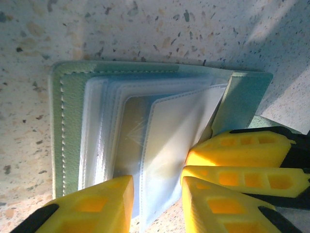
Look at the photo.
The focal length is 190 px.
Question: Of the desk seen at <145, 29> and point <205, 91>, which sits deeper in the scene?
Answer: point <205, 91>

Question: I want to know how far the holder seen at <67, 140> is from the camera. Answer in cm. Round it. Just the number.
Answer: 8

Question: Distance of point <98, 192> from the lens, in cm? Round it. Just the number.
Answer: 7

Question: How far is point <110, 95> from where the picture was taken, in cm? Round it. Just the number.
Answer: 7

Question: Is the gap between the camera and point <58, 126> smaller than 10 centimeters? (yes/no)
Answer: Yes.

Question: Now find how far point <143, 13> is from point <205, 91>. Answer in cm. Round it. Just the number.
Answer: 5

